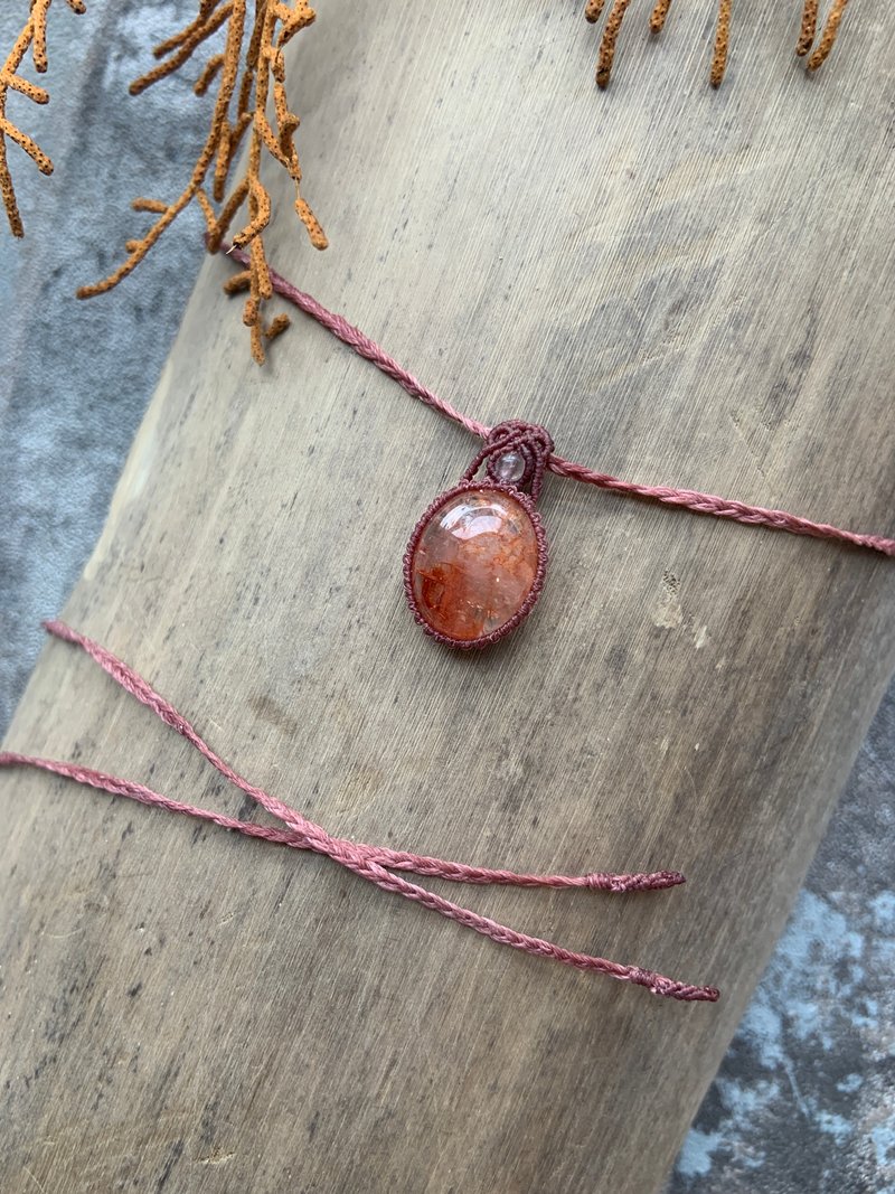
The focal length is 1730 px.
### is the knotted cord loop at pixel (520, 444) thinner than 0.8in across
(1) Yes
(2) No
(1) Yes

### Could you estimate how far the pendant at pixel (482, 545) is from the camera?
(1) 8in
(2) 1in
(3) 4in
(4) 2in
(1) 8in

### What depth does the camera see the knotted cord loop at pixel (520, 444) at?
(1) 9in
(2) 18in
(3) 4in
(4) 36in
(1) 9in

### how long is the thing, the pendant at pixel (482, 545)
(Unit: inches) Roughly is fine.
1in

